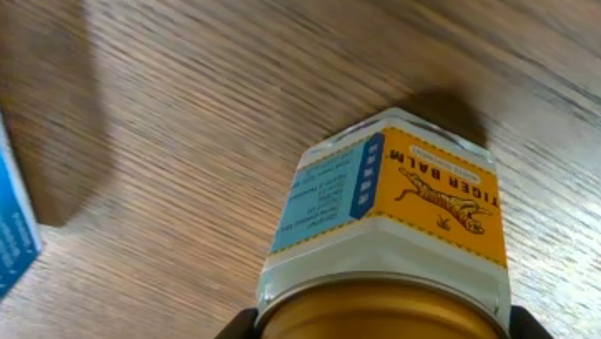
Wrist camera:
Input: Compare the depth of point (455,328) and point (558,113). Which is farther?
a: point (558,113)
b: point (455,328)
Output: a
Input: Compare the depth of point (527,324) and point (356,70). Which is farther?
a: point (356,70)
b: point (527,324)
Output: a
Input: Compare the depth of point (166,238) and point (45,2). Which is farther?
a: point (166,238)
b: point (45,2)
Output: a
